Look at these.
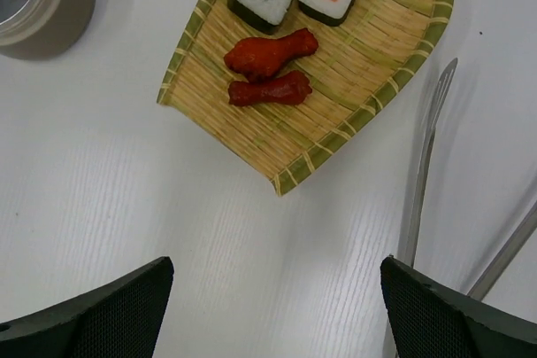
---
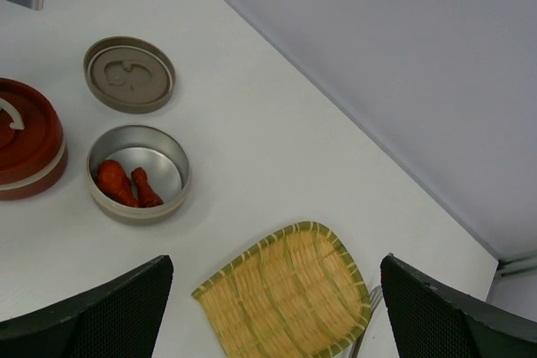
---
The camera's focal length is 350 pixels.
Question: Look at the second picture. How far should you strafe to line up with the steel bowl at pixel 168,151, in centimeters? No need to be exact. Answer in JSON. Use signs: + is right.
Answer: {"right_cm": -14}

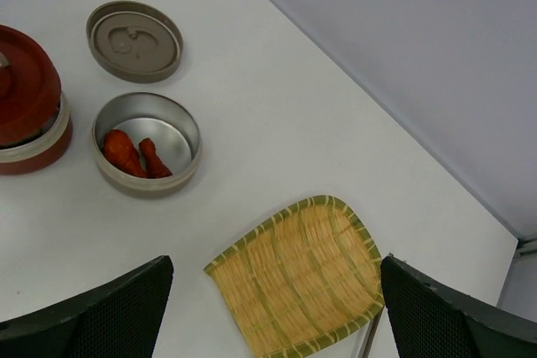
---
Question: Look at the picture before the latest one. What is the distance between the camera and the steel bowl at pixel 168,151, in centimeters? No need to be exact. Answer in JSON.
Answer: {"estimate_cm": 44}

